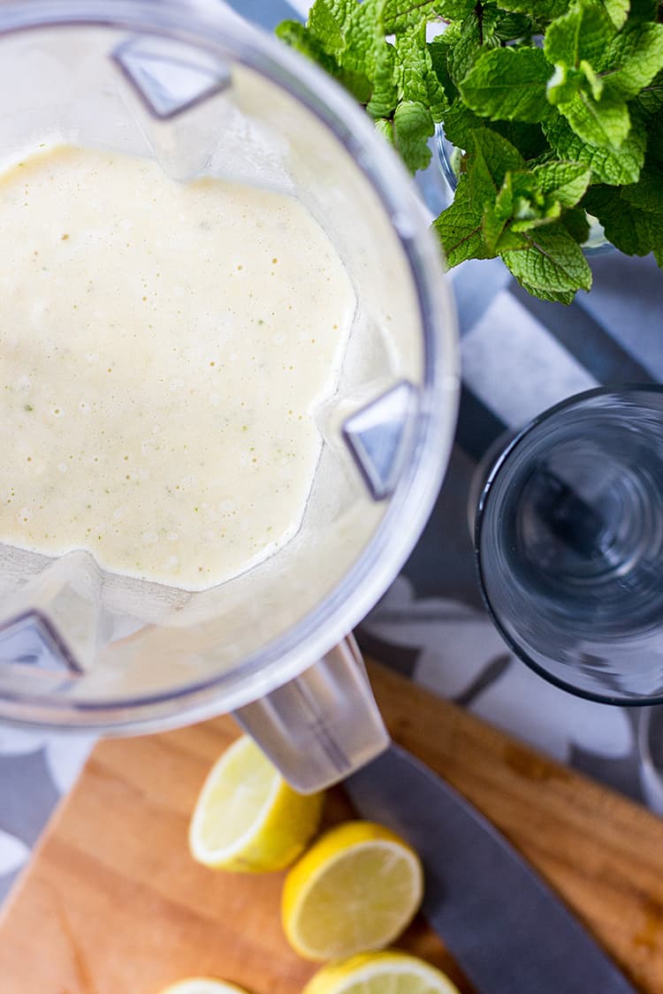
Question: Please work out how wide the blender jar handle at <320, 721> is. Report lengths in m. Leave out the unit.
Answer: 0.034

Question: Does a 0.1 m opening suffice to grasp the cut lemon at <351, 891> across its width?
Answer: Yes.

Question: From where the camera stands, is the cut lemon at <351, 891> or the blender jar handle at <320, 721> closer?
Answer: blender jar handle

